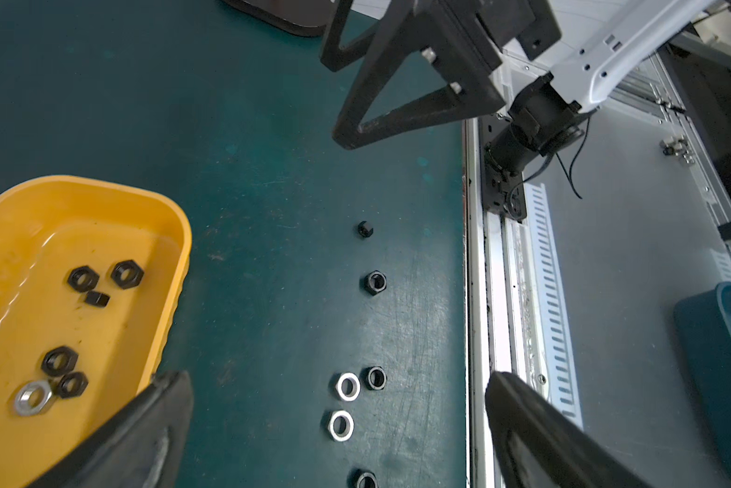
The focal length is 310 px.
> How far would my fingertips travel in a straight line to get to the small black nut at (58, 363)?
31.3 centimetres, roughly.
